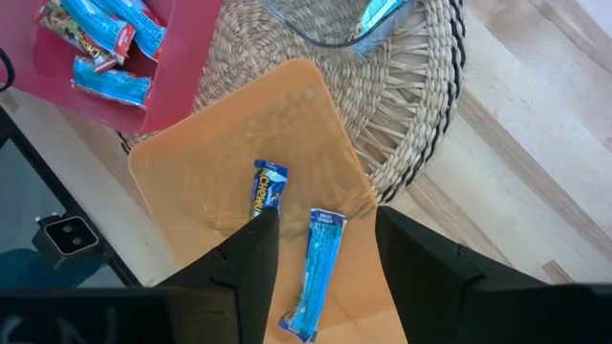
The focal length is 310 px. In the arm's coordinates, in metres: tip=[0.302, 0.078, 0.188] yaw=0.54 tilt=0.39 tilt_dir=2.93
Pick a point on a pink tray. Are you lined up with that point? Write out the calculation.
Pink tray: at (41, 53)
Where the gripper would land: (374, 170)
Offset right in the picture ≈ -0.388 m
Offset up in the picture ≈ 0.130 m
Picture right, in the arm's axes = (cos(yaw), sin(yaw)) = (cos(0.54), sin(0.54)) = (0.858, 0.514)
Picture up, in the arm's axes = (-sin(yaw), cos(yaw)) = (-0.514, 0.858)
Move = offset right × picture right + offset up × picture up = -0.388 × (0.858, 0.514) + 0.130 × (-0.514, 0.858) = (-0.400, -0.088) m
New position = tip + move = (0.302, 0.078) + (-0.400, -0.088) = (-0.098, -0.010) m
Distance to move = √((-0.400)² + (-0.088)²) = 0.410 m
Lined up (within 0.02 m)? 0.410 ≥ 0.02, so no
